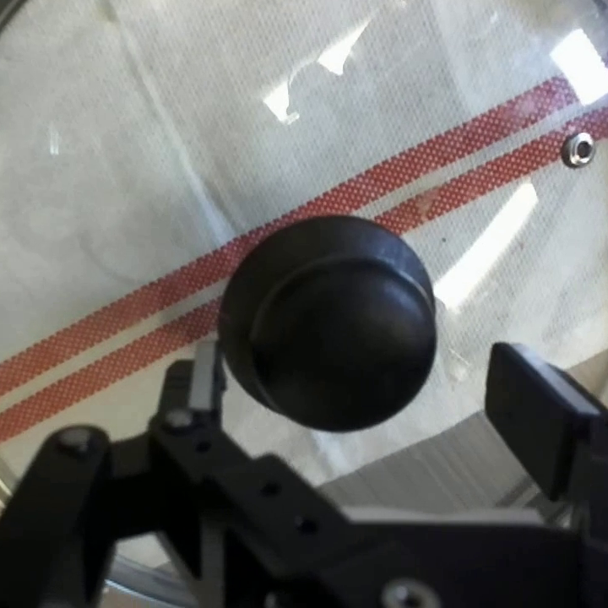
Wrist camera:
Question: Would you mind estimating how wide the black knob at (327, 306) is? I need it in cm. Leave out the unit.
Answer: 5.7

Question: In terms of depth, which comes first from the camera: the black knob at (327, 306) or the lid?
Answer: black knob

